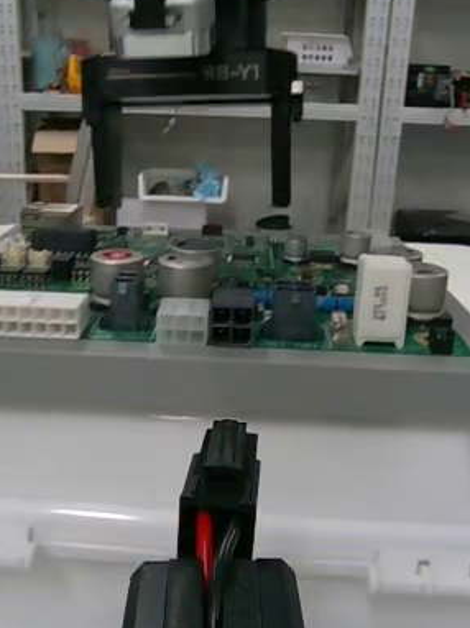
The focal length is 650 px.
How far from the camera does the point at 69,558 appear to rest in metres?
0.203

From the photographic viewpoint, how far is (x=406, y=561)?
0.643 ft

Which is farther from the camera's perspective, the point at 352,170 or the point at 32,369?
the point at 352,170

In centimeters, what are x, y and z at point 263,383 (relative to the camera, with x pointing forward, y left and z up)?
(18.3, -0.8, -2.0)

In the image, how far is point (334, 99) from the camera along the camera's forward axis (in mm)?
2516

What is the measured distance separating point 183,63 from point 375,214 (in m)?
2.408

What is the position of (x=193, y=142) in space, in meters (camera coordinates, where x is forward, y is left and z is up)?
(2.886, 0.190, 0.778)

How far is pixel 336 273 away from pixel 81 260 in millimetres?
104

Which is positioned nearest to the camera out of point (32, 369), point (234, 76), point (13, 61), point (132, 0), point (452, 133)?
point (32, 369)

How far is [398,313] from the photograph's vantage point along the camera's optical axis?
0.191m

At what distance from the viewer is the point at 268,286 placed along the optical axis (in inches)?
9.45

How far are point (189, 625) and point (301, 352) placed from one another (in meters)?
0.103

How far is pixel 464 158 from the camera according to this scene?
2882 mm

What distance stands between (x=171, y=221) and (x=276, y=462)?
246.8cm

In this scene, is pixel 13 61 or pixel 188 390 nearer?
pixel 188 390

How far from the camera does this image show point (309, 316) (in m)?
0.197

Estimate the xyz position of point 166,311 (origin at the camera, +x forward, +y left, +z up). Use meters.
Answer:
(0.191, 0.020, 0.001)

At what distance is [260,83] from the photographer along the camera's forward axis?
1.035 ft

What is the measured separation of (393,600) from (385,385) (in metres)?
0.076

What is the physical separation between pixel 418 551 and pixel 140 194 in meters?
2.463

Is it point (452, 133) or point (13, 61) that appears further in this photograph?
point (452, 133)

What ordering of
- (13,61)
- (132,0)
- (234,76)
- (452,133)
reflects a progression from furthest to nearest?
(452,133)
(13,61)
(234,76)
(132,0)

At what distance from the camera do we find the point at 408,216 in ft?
9.634
